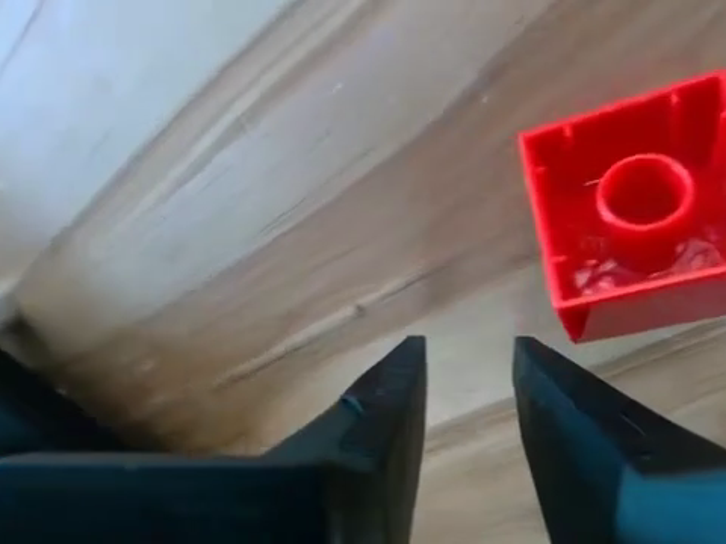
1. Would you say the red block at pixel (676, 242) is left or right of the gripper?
right
